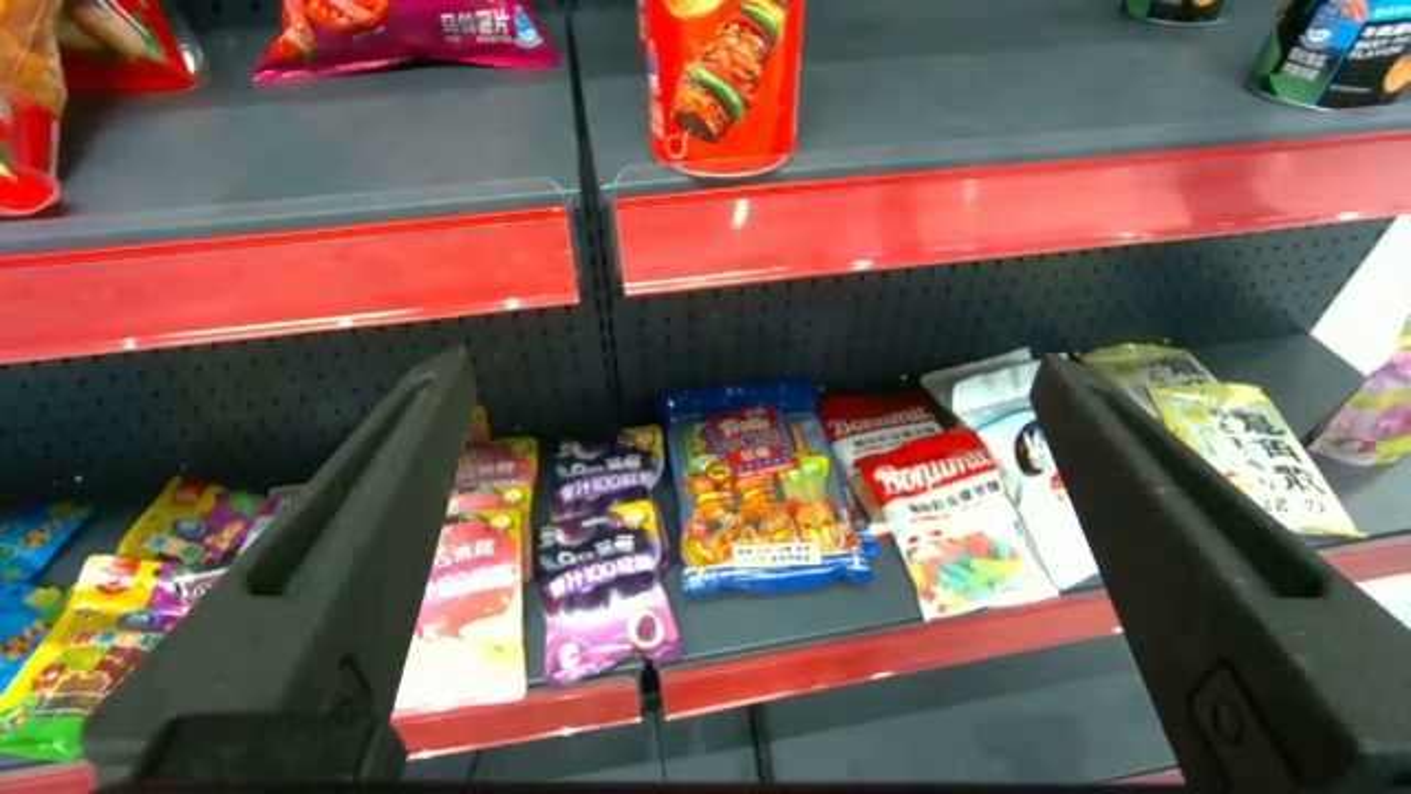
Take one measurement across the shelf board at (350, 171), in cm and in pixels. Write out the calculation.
Real span ≈ 21.3 cm
Edge pixels: (64, 201), (577, 148)
Apparent span = √((577 − 64)² + (201 − 148)²) = 516 px
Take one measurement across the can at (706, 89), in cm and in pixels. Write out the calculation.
Real span ≈ 6.0 cm
Edge pixels: (649, 89), (796, 89)
Apparent span = 796 − 649 = 147 px
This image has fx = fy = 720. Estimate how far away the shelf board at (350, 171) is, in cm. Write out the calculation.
Depth = focal length × real span / apparent span = 720 × 21.3 / 516 = 29.7 cm
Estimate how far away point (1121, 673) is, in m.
1.01
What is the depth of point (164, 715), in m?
0.07
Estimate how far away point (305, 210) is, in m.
0.27
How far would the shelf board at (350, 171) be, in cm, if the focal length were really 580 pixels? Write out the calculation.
Depth = focal length × real span / apparent span = 580 × 21.3 / 516 = 23.9 cm
